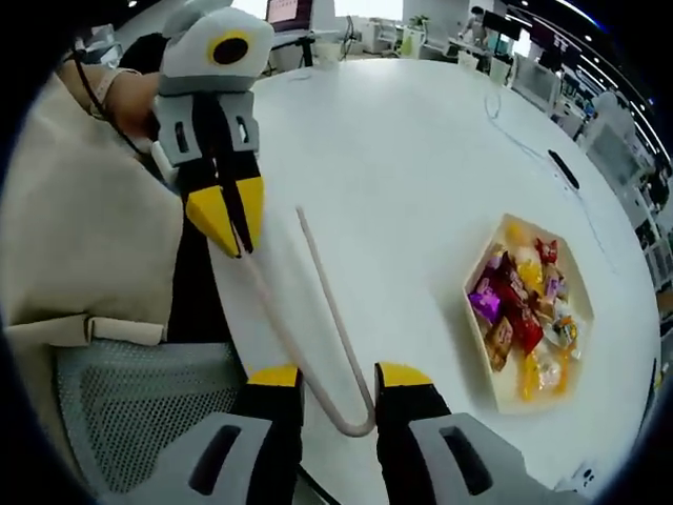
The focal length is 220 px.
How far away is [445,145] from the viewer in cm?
28.1

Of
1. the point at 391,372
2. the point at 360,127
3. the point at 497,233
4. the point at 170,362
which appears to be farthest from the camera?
the point at 360,127

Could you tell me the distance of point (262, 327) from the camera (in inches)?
7.07

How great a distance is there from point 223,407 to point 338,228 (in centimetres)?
20.2

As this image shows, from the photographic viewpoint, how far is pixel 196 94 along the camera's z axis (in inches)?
4.01

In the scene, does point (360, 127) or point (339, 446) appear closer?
point (339, 446)

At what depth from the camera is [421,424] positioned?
50mm

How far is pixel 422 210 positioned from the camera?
0.741ft

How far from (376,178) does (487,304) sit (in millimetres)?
182

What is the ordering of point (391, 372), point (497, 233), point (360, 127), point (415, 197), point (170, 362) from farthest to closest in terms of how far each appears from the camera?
point (360, 127) > point (415, 197) > point (497, 233) > point (170, 362) > point (391, 372)

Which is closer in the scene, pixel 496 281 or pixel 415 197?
pixel 496 281

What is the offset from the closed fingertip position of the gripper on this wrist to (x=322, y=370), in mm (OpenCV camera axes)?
(-25, 34, 35)

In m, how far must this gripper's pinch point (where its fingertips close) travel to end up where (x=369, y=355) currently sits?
0.046

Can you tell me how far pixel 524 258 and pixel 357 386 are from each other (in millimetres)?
194

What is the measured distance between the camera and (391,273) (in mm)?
197

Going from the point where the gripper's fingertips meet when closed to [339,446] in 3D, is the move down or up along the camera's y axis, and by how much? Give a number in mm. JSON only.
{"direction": "down", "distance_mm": 95}

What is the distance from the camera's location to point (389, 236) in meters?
0.214

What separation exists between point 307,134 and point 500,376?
0.385 meters

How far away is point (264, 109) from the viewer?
1.171ft

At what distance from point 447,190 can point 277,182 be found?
20.8 centimetres

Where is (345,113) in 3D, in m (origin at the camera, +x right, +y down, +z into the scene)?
(0.010, -0.255, 0.327)

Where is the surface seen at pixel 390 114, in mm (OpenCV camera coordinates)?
(89, -256, 323)

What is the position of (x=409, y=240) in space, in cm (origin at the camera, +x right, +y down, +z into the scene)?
(6.9, -1.9, 21.1)

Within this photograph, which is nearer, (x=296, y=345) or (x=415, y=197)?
(x=296, y=345)

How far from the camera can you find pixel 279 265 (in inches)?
8.06

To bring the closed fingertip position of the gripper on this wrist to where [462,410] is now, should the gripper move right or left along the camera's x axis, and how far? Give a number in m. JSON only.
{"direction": "right", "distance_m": 0.094}

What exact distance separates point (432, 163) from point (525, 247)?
16.2 cm
